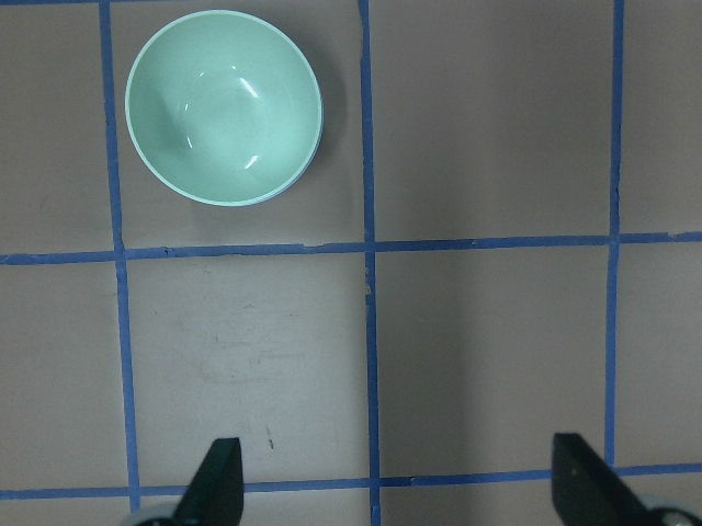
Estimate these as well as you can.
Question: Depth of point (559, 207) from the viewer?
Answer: 0.495 m

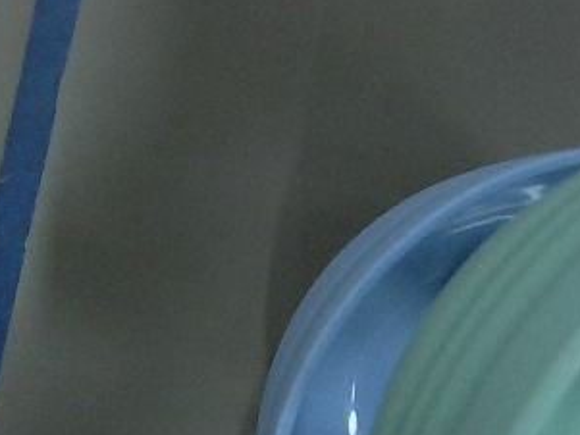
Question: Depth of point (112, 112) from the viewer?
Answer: 0.220 m

